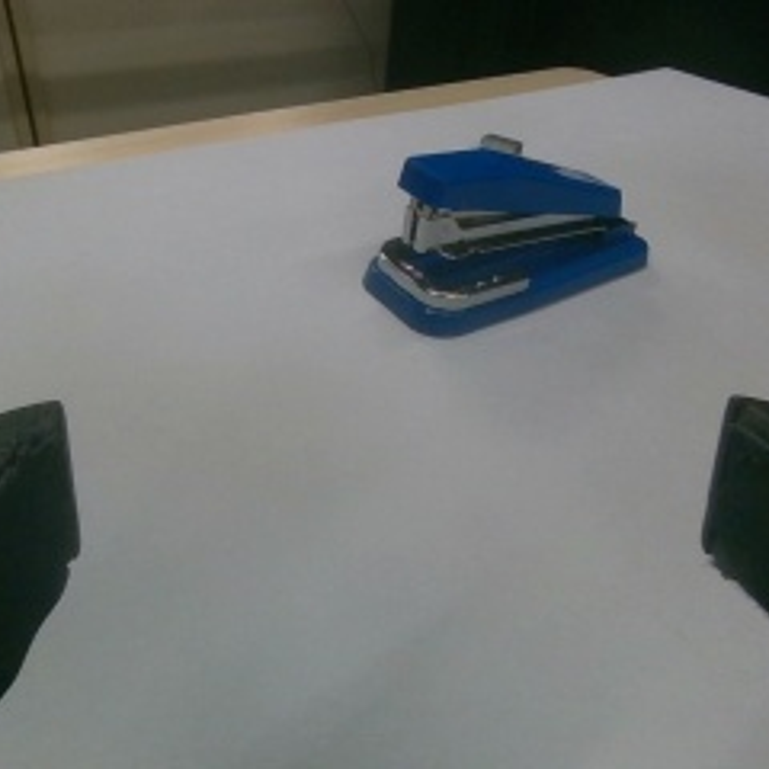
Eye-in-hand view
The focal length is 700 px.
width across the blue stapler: 0.07 m.
